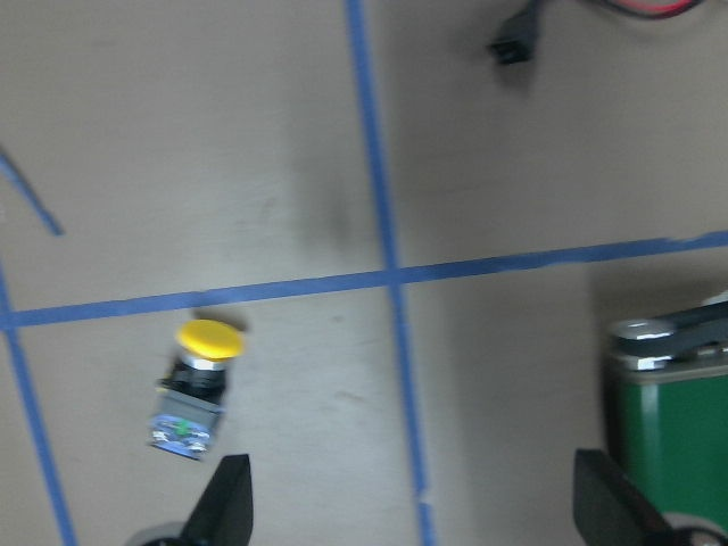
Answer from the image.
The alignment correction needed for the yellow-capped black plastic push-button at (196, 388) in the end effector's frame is 4.7 inches to the left and 1.2 inches down.
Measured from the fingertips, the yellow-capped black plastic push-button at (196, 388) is 8.1 inches away.
